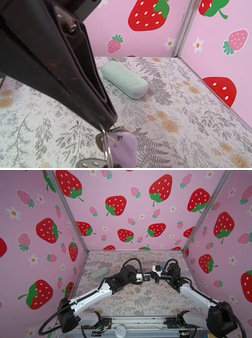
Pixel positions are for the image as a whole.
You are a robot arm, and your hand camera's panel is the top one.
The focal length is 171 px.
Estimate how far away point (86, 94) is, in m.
0.096
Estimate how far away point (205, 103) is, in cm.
56.8
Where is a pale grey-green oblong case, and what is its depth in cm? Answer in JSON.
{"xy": [125, 79], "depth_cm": 54.6}
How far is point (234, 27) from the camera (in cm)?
58.2
